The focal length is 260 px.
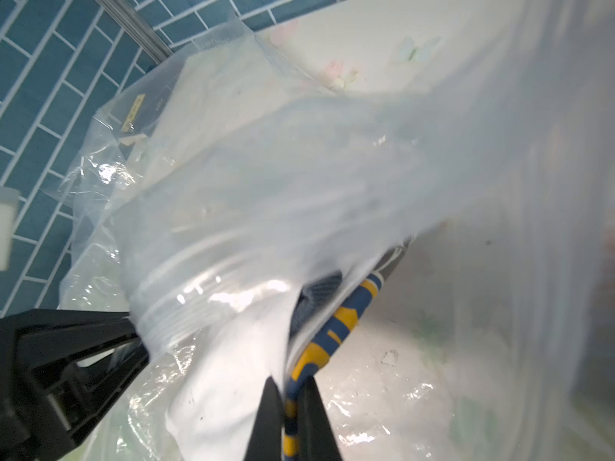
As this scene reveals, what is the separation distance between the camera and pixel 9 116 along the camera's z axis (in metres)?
0.406

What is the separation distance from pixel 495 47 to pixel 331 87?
6.36 inches

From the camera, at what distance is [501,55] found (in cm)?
24.6

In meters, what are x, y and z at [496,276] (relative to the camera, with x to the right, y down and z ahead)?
(0.131, 0.030, 0.189)

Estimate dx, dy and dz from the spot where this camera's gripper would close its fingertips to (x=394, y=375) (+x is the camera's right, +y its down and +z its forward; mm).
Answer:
(69, 47, 98)

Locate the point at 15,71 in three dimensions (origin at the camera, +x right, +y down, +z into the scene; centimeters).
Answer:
(-49.4, -25.0, 40.8)

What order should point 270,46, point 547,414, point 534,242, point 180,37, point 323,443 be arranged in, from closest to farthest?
point 323,443, point 547,414, point 534,242, point 270,46, point 180,37

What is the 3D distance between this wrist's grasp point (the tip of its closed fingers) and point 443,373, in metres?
0.136

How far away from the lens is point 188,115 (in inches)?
17.12

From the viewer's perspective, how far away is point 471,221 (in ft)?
0.683

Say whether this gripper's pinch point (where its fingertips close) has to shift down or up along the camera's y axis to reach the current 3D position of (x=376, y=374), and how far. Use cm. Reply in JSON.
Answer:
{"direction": "down", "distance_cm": 4.8}

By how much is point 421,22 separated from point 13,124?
64.0cm

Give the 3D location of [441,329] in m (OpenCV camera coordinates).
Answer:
(0.095, 0.066, 0.191)

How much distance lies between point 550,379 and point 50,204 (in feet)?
2.345

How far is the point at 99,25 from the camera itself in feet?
1.640

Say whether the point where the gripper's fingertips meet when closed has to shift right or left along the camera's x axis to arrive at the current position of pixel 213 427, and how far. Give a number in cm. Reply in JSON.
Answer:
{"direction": "left", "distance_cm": 5.5}

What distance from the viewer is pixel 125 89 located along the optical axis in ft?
1.755

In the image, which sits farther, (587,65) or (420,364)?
(587,65)

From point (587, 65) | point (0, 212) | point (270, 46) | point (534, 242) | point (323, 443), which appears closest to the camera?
point (323, 443)

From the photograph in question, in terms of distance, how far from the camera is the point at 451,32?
28.0 centimetres

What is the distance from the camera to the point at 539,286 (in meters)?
0.178

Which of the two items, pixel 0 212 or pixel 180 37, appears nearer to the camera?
pixel 0 212

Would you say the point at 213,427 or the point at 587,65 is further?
the point at 587,65

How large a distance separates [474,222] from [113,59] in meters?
0.707

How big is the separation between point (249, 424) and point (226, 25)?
23.27 inches

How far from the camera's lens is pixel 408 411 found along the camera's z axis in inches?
7.13
